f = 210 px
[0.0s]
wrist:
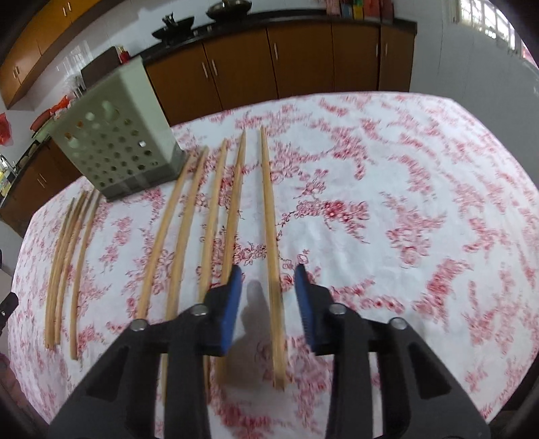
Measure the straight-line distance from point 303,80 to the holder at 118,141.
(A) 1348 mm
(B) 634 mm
(A)
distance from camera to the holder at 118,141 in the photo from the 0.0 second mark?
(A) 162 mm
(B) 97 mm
(A)
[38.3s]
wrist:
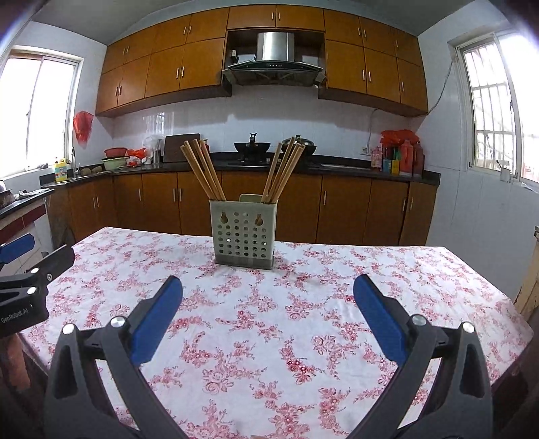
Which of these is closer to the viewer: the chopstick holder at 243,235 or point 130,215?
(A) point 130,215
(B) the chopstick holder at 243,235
(B)
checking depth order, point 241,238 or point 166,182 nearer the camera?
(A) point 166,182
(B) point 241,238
(B)
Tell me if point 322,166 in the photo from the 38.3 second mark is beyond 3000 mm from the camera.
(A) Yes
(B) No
(B)
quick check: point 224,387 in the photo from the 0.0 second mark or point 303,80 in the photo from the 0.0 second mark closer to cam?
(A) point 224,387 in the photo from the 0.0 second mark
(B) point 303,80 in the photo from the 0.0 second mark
(A)
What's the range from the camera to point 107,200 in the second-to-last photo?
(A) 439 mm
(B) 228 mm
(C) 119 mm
(B)
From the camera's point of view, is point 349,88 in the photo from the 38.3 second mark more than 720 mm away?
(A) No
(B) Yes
(B)
